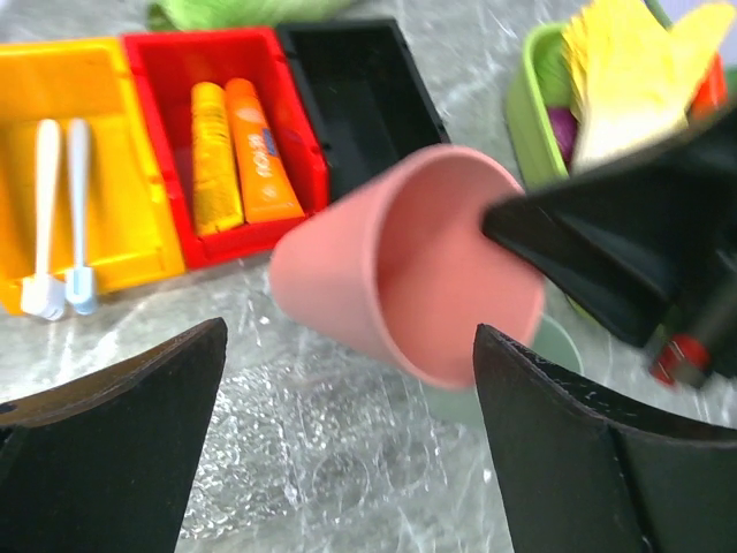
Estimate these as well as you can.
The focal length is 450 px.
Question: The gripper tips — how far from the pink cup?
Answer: 94 mm

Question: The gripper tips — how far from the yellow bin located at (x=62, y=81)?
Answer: 346 mm

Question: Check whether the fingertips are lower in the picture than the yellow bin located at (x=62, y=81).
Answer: yes

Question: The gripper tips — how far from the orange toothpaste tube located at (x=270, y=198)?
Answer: 252 mm

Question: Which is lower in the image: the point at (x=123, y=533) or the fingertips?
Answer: the point at (x=123, y=533)

